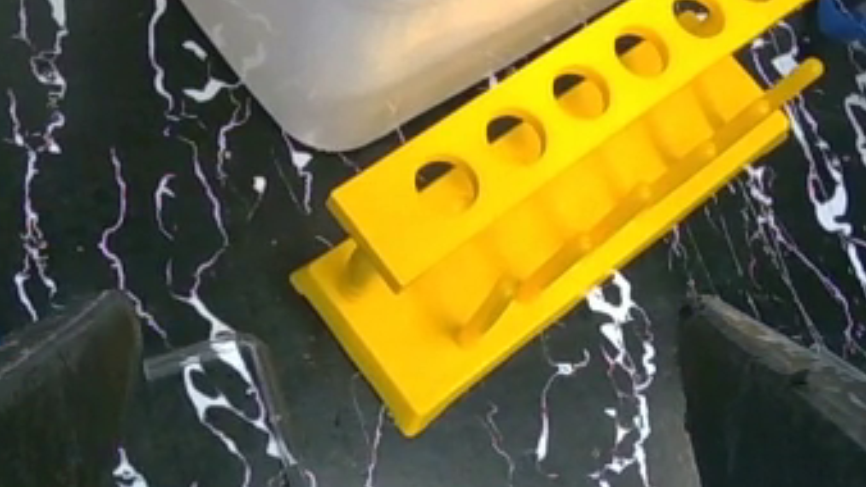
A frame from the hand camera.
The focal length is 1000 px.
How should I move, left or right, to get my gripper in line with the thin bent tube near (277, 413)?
left
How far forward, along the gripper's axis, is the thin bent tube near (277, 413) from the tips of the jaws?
99 mm
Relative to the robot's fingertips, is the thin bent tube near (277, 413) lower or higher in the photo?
lower
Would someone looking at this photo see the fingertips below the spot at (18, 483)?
no
